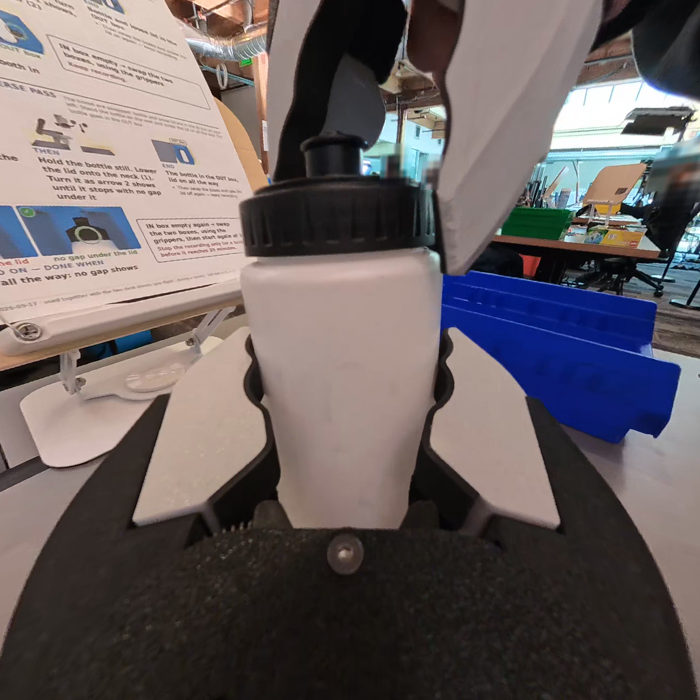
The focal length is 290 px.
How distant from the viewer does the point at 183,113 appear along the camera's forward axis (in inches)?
11.96

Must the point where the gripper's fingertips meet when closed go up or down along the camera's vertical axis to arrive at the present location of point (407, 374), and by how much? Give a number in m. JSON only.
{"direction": "down", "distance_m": 0.017}

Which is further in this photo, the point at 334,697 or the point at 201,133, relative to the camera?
the point at 201,133

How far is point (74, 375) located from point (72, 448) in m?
0.071

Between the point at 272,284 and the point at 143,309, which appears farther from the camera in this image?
the point at 143,309

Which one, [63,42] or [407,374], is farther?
[63,42]

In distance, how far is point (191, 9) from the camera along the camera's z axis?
422.1 cm

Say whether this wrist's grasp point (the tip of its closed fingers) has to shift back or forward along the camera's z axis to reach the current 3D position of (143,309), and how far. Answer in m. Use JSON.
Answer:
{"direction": "forward", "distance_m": 0.082}

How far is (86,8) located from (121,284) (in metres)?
0.259

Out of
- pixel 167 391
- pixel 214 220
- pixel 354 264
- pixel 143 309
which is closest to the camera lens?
pixel 354 264

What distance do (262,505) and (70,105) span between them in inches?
13.87

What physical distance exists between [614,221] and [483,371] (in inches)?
114.59

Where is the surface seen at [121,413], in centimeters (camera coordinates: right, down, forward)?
(-24.0, 6.6, 30.8)

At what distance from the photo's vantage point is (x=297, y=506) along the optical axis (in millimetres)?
113

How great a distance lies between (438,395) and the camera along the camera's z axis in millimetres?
102

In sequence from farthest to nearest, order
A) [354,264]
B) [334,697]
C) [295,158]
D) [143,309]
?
[143,309] → [295,158] → [354,264] → [334,697]

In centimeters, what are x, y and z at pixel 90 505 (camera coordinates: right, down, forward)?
(-5.3, 3.2, 6.0)

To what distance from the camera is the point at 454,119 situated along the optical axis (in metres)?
0.066

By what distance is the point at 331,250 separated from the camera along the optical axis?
0.240 ft

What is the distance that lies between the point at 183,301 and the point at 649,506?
41.7cm

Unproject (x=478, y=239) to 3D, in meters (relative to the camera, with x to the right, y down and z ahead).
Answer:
(0.033, -0.028, 0.075)

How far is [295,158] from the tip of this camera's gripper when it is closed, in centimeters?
7.4

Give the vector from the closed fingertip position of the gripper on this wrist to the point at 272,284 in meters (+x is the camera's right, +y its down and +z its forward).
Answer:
(-0.020, -0.008, -0.064)

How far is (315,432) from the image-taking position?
0.094 metres

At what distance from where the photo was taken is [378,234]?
7.3cm

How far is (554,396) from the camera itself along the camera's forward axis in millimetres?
311

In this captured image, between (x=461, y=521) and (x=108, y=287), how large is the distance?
27.8cm
